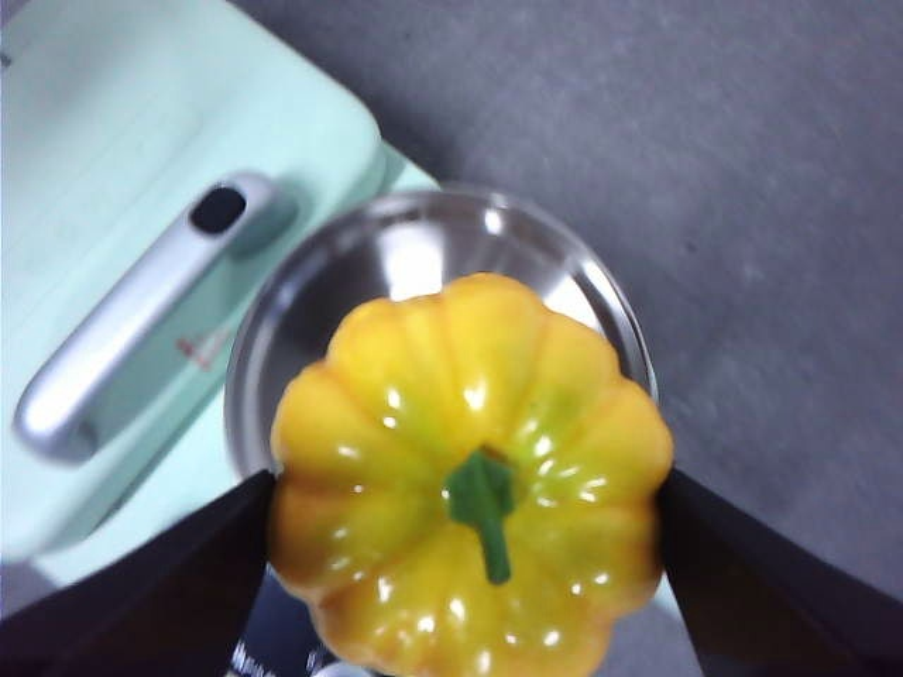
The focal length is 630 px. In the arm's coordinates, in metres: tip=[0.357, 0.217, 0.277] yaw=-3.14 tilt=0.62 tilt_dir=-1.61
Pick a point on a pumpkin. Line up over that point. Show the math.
Pumpkin: pixel (471, 471)
Going straight down, the gripper lands at: (467, 489)
Offset right in the picture ≈ -0.001 m
Offset up in the picture ≈ 0.002 m
Picture right, in the arm's axes = (cos(yaw), sin(yaw)) = (cos(-3.14), sin(-3.14)) = (-1.000, -0.002)
Picture up, in the arm's axes = (-sin(yaw), cos(yaw)) = (0.002, -1.000)
Move = offset right * picture right + offset up * picture up = -0.001 * (-1.000, -0.002) + 0.002 * (0.002, -1.000) = (0.001, -0.002) m
New position = tip + move = (0.357, 0.217) + (0.001, -0.002) = (0.358, 0.215) m
Distance to move = sqrt(0.001^2 + (-0.002)^2) = 0.002 m
Already lined up (within 0.02 m)? 0.002 < 0.02, so yes
